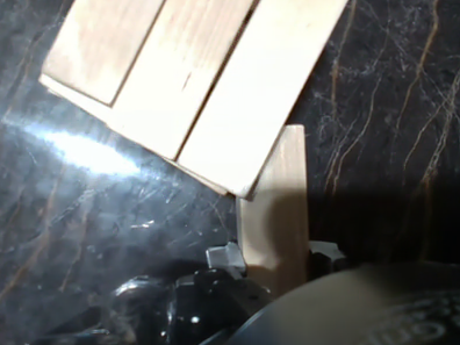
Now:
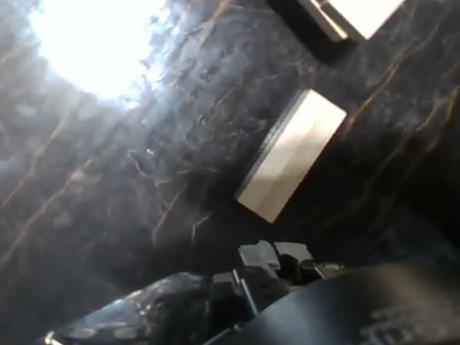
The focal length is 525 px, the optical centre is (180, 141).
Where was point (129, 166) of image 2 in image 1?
out of view
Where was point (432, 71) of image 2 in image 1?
[386, 160]
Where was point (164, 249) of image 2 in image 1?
out of view
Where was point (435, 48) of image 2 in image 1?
[377, 130]
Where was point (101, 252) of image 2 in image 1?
out of view
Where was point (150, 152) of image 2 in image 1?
out of view
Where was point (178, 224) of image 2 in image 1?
out of view
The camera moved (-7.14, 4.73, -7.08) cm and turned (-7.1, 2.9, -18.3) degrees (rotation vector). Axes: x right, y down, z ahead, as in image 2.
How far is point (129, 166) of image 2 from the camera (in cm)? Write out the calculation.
Match in image 1: out of view, so can't triangulate
Depth by eye: about 30.5 cm
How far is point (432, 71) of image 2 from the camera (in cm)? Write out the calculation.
Match in image 1: (386, 160)
Lens distortion: small
Without the rotation = (386, 160) rotated by (7.1, -2.9, 18.3) degrees = (350, 154)
Disparity in y = 154 - 71 = 83 px
Pixels from centre = 154 - 141 = 13 px
Depth = (focal length * move down - pixels from centre * move ahead) / disparity = (525 * 4.73 - 13 * (-7.08)) / 83 = (2483.25 - (-92.04)) / 83 = 2575.29 / 83 = 31.0 cm
